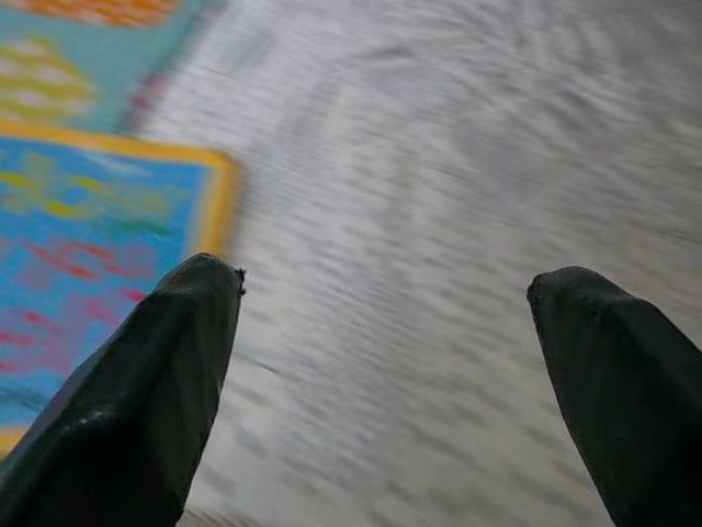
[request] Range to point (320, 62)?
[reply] 39.0 cm.
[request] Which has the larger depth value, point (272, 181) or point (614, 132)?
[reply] Point (614, 132).
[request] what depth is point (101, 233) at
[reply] 22.4 cm.
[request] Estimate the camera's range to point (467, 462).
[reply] 18.1 cm.
